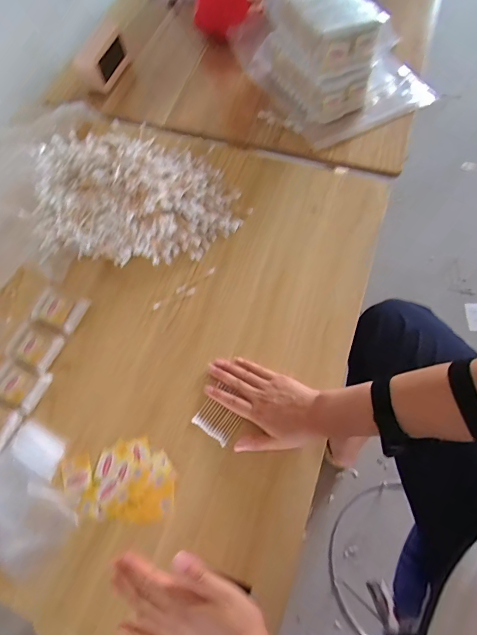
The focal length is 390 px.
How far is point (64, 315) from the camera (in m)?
0.61
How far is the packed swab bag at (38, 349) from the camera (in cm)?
59.4
